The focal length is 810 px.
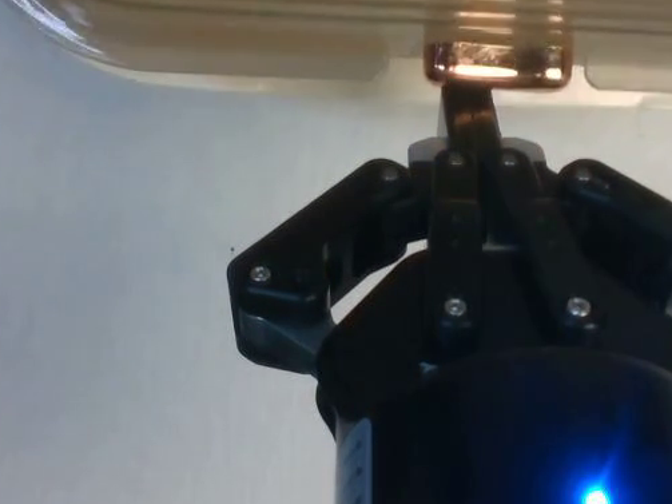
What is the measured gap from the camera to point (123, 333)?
1.687 ft

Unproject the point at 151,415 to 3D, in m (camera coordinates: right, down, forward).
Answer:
(-0.121, 0.107, 0.538)

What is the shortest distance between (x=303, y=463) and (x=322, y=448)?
0.68 inches

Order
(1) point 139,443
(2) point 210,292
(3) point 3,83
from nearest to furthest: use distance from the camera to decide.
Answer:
1. (3) point 3,83
2. (2) point 210,292
3. (1) point 139,443

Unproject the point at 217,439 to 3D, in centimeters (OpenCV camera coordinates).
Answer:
(-7.9, 12.5, 54.6)

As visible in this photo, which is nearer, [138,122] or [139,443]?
[138,122]

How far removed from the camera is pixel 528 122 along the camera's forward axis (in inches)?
18.39

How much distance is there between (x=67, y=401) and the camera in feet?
1.745

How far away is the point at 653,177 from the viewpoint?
482 millimetres

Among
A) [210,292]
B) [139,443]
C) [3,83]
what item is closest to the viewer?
[3,83]

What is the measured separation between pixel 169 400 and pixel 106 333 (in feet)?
0.200

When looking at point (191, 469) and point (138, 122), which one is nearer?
point (138, 122)

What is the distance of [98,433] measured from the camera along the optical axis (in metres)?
0.542

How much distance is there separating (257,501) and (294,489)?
2.8 cm

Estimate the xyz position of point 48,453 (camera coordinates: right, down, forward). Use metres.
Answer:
(-0.191, 0.134, 0.547)

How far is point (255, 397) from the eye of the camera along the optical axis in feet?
1.752

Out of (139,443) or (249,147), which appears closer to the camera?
(249,147)

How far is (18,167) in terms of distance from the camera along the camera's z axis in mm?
474

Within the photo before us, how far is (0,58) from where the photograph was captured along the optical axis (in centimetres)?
45.0

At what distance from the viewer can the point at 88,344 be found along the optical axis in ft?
1.695

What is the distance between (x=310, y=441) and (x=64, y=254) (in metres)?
0.201

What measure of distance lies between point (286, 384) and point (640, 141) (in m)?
0.265

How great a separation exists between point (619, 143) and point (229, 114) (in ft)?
0.744
